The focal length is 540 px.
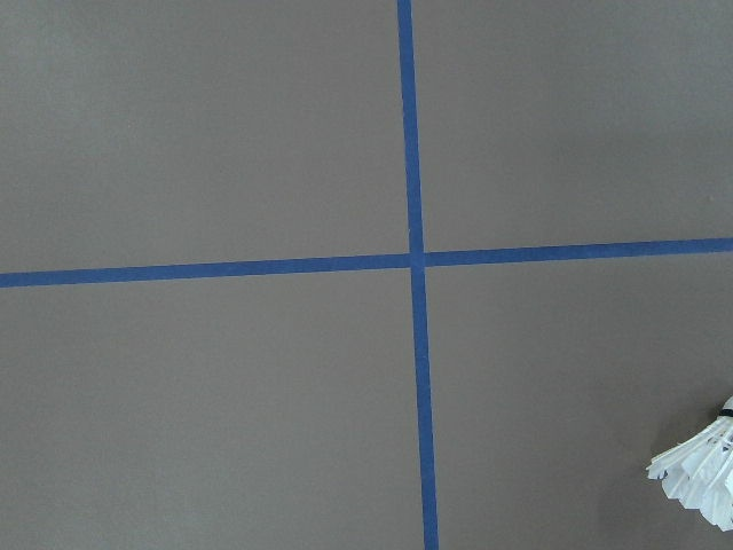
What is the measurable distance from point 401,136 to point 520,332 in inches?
6.47

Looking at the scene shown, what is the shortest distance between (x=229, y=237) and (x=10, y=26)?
0.229 m

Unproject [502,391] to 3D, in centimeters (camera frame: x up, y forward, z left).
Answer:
(-7.6, 38.4, -9.7)

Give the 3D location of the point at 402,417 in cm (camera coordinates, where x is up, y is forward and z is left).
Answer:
(-9.5, 38.6, -2.6)

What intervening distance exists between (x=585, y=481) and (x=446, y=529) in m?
0.105

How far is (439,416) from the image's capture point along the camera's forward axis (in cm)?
38.6

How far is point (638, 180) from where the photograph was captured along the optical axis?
0.382 meters

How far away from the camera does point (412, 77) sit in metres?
0.388

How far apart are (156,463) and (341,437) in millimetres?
137

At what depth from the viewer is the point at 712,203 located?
1.246 feet

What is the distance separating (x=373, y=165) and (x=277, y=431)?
0.670ft

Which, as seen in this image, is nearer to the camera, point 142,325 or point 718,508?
point 718,508

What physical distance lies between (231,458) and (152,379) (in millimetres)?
81

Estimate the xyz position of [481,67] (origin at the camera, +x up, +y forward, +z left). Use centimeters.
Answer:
(15.6, 38.6, -8.3)

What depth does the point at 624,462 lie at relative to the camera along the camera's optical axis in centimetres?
38.1

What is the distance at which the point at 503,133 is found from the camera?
385 mm

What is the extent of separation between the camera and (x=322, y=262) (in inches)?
15.33

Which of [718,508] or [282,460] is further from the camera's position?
[282,460]

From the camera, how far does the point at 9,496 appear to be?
39.6 cm

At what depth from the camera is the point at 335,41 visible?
0.390 meters

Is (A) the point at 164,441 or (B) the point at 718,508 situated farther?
(A) the point at 164,441
